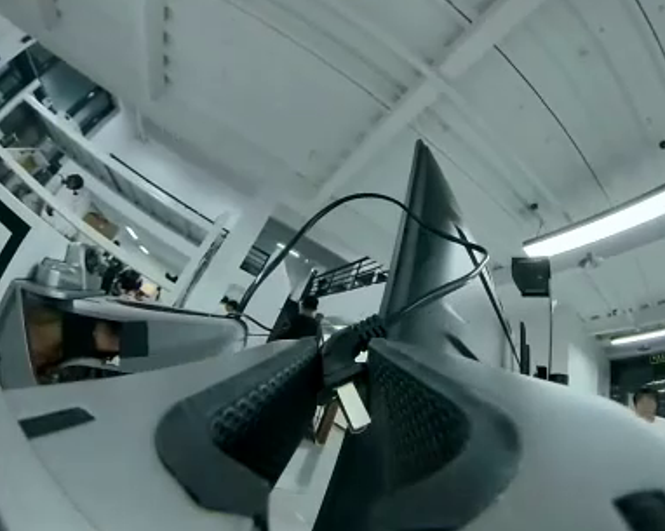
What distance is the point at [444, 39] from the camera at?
The camera is 3.2 feet from the point at [444, 39].
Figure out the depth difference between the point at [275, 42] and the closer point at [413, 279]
3.5 feet.
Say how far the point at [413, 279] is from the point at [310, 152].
Around 7.1 feet, point to point.
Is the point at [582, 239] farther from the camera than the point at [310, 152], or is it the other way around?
Looks like the point at [310, 152].
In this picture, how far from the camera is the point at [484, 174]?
The depth is 5.4 feet.
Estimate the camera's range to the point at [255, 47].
I'd estimate 4.5 feet.
